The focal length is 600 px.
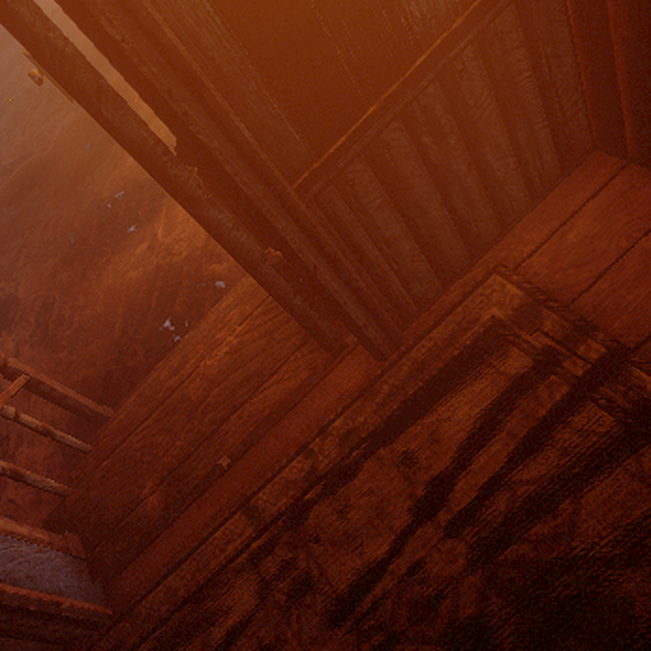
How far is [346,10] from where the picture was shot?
159cm

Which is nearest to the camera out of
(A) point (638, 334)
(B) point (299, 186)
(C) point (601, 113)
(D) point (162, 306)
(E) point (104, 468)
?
(B) point (299, 186)

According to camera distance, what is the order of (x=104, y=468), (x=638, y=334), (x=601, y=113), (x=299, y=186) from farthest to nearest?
(x=104, y=468)
(x=601, y=113)
(x=638, y=334)
(x=299, y=186)

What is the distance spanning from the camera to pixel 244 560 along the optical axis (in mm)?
2205

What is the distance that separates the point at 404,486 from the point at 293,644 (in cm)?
64

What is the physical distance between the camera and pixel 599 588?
1.73 m

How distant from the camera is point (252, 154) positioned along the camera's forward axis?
1553 millimetres

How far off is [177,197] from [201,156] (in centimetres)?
25

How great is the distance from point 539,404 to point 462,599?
2.13 ft

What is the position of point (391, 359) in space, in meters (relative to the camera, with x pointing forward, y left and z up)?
(2.37, -0.23, -0.13)

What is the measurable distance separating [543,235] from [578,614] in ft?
4.21

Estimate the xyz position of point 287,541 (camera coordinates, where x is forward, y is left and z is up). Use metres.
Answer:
(2.17, 0.15, -0.79)

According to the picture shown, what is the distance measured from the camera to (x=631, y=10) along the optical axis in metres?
1.82

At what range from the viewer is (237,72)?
59.2 inches

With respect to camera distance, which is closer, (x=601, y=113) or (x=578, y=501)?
(x=578, y=501)

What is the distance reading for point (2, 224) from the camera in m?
6.89

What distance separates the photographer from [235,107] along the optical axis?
1552 millimetres

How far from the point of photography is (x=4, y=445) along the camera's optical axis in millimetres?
4770

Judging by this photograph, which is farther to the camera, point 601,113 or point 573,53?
point 601,113

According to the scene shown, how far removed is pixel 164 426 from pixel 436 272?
1.36 meters

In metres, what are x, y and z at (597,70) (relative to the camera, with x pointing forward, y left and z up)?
(2.10, -0.84, 0.81)

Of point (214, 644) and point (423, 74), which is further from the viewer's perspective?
point (214, 644)

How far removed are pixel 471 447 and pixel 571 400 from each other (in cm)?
33
